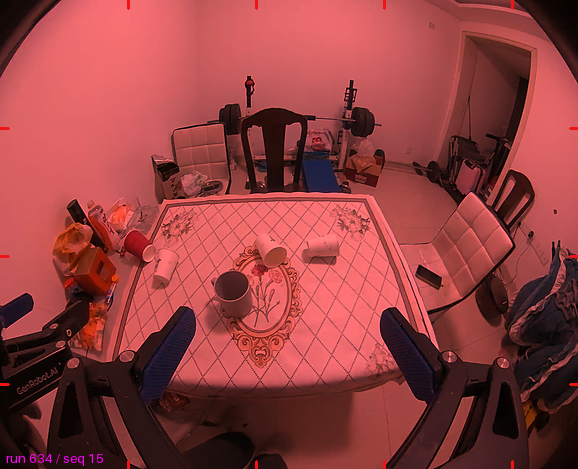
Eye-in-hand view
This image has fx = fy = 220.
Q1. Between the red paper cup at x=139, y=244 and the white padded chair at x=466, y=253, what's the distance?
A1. 1.424 metres

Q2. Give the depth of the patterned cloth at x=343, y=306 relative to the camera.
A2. 0.568 metres

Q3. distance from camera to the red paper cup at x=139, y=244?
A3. 0.617 metres

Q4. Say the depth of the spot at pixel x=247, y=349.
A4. 0.485 metres

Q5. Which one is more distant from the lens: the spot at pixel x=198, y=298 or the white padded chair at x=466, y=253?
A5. the white padded chair at x=466, y=253

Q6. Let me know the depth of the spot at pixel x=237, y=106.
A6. 1.791 metres

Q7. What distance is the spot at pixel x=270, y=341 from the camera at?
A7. 0.505 metres

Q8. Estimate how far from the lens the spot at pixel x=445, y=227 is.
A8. 1.011 metres

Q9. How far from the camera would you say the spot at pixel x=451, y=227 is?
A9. 0.964 metres

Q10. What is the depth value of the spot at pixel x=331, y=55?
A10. 1.604 metres

